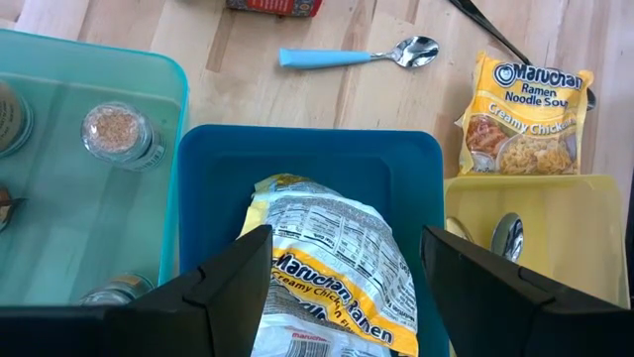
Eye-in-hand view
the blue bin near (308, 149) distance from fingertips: 167 mm
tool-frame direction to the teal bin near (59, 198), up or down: down
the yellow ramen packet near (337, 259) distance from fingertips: 76 mm
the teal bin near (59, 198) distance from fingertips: 236 mm
